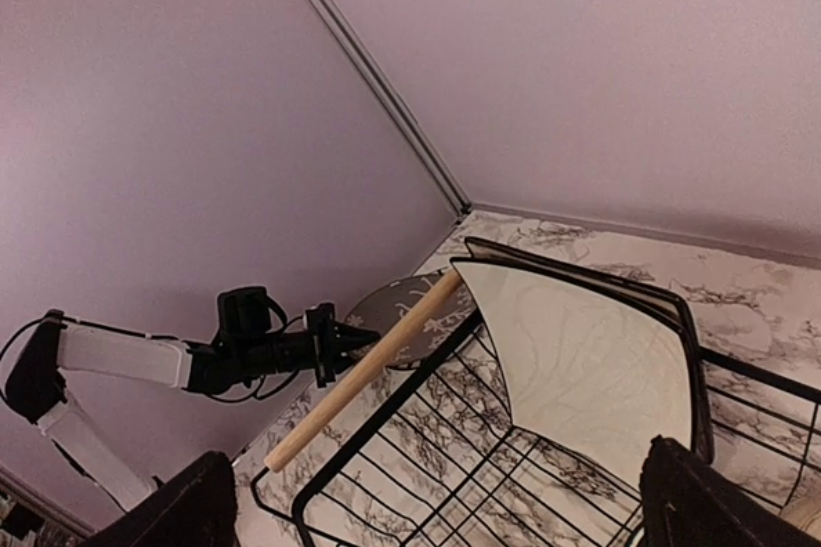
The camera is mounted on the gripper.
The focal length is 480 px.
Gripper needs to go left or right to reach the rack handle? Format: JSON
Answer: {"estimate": "right"}
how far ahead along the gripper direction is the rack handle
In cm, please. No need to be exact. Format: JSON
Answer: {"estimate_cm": 31}
